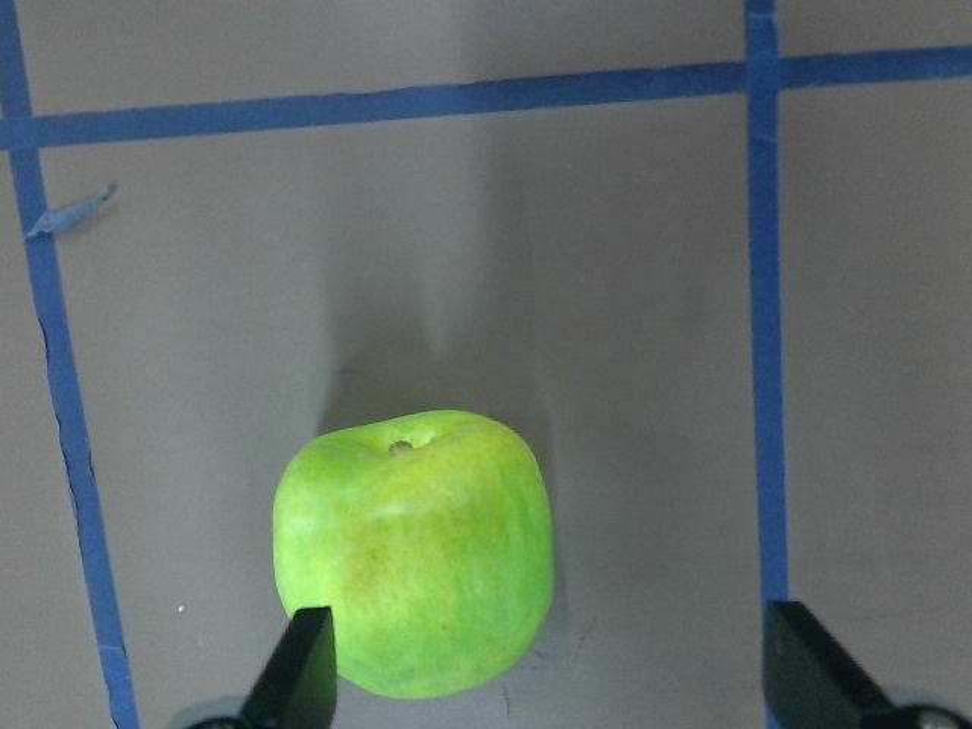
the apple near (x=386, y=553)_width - 8.1 cm.
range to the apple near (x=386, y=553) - 18.7 cm.
